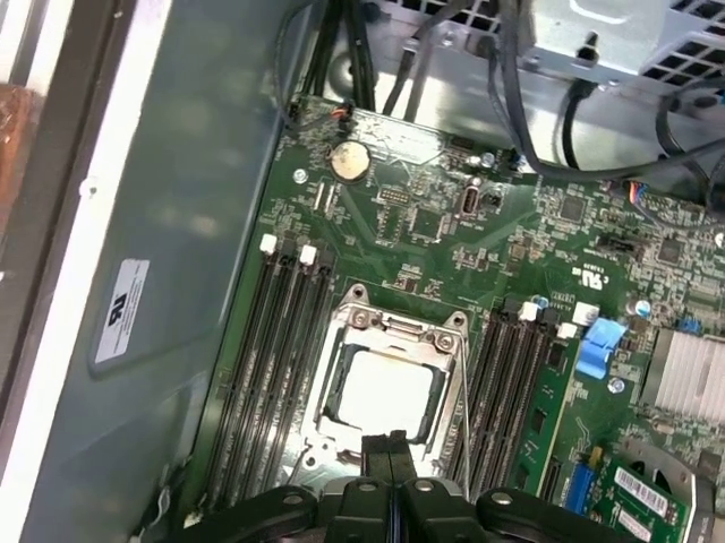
**From where this photo was taken, how far away is the cpu cover at (397, 330) (millimetres)?**
235 mm

**Along the camera's optical axis, how much farther is the point at (266, 74) than the point at (172, 263) (millimetres)?**
44 mm

**With the point at (224, 136) as zero, what's the depth of the point at (408, 339) (millimetres)?**
60 mm

**Where along the depth axis is the point at (162, 359), counting from the camera (millimetres)?**
171 mm

**Who's closer to the camera, the point at (420, 335) or the point at (195, 79)?**
The point at (195, 79)

